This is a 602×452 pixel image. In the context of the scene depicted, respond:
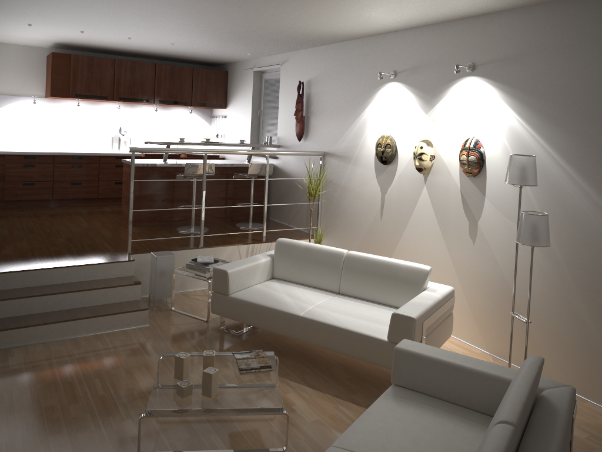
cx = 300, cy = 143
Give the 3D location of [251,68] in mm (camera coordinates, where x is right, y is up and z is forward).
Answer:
(-743, 1134, 7797)

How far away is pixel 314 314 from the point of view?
151 inches

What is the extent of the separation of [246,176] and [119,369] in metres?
3.50

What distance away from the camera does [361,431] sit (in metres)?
2.37

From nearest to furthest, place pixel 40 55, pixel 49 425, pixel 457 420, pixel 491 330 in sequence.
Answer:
pixel 457 420
pixel 49 425
pixel 491 330
pixel 40 55

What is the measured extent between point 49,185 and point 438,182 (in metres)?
5.54

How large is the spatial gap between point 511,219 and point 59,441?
3395 mm

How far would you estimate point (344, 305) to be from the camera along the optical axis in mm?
4035

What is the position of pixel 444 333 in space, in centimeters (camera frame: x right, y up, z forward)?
(108, -143, 389)

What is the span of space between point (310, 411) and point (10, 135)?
6.44 metres

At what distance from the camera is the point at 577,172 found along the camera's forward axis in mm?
3636

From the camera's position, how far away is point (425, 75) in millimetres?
4899

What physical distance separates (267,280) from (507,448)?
3106 millimetres

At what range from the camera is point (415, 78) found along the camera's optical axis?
5.01m

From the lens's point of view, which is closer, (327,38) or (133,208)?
(327,38)

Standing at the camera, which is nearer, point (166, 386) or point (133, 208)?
point (166, 386)

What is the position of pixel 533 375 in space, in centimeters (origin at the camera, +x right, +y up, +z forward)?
(102, -101, 225)

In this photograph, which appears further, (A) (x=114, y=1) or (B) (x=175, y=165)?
(B) (x=175, y=165)

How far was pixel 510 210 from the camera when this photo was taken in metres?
4.08

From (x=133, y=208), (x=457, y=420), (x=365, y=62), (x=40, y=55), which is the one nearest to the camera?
(x=457, y=420)

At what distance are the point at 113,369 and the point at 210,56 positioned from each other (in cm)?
516

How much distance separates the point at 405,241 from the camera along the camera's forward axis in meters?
5.06

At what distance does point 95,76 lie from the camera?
762 centimetres
